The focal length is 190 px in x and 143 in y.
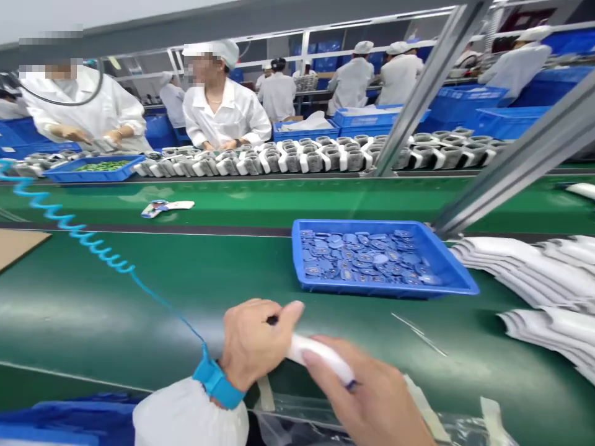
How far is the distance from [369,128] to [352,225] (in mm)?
1809

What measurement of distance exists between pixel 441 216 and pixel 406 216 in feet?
1.593

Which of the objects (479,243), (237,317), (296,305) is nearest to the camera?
(237,317)

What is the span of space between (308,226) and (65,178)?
1.033 metres

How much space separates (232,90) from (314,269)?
112.3cm

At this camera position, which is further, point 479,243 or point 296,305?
point 479,243

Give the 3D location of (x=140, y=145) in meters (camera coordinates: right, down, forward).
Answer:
(-0.894, -0.603, 0.911)

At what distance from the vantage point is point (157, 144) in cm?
242.6

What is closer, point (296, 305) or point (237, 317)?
point (237, 317)

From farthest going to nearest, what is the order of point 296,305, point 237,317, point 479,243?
point 479,243 > point 296,305 > point 237,317

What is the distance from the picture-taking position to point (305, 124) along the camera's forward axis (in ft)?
6.027

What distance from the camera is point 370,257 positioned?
0.427 meters

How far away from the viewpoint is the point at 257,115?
39.28 inches

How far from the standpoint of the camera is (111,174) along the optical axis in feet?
2.040

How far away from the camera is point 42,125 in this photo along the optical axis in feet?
2.013

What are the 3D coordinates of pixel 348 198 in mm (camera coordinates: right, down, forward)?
(192, -136, 869)

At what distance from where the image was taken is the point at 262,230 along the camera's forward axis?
449mm

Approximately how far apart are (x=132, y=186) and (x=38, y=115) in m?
0.632

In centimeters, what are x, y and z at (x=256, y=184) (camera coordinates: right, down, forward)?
(-17.3, -21.5, 79.4)

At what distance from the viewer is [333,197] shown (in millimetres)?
857

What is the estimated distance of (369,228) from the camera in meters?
0.482

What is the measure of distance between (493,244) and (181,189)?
0.937 meters
